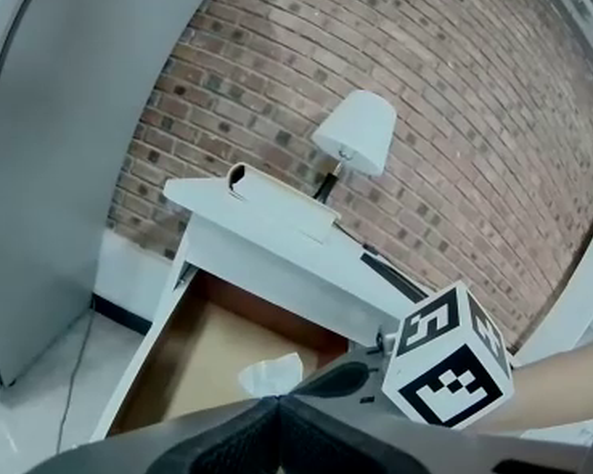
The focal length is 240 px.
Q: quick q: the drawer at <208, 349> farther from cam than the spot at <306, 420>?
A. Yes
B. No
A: A. Yes
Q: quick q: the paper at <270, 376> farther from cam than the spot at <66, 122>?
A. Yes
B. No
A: B. No
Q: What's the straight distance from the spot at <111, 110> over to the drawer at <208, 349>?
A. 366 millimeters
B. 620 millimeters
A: B. 620 millimeters
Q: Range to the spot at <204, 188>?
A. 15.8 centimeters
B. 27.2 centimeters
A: B. 27.2 centimeters
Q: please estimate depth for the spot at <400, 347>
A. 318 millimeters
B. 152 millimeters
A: B. 152 millimeters
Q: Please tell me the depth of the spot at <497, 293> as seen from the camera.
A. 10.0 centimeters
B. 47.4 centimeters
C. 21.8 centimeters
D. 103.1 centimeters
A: D. 103.1 centimeters
